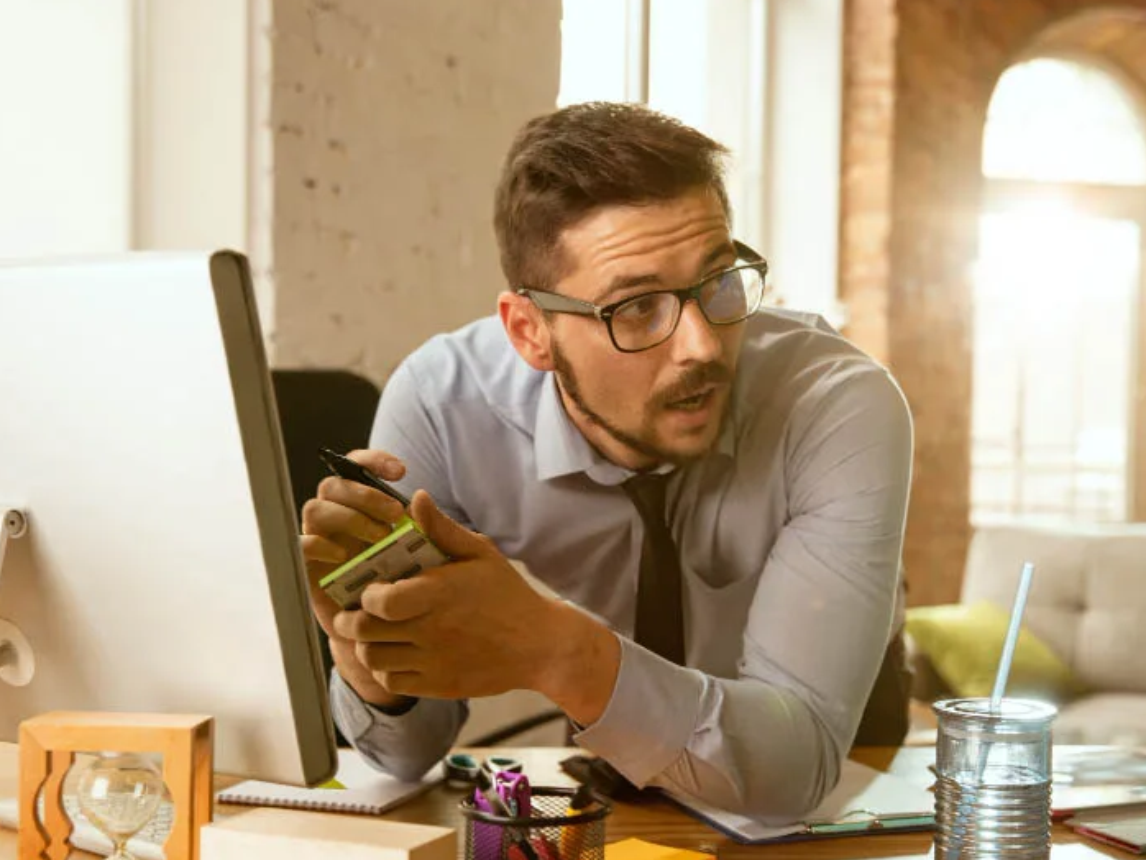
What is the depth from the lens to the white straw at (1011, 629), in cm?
102.0
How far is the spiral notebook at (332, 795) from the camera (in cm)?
136.8
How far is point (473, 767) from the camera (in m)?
1.471
